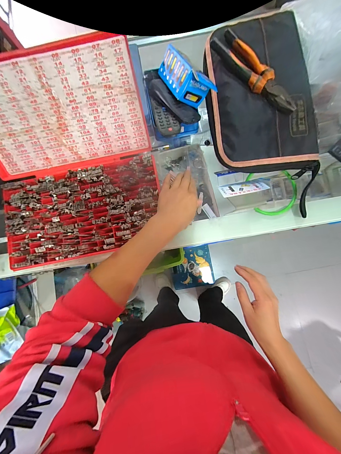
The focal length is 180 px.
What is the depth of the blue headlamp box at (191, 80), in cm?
36.0
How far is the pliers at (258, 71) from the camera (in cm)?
35.1
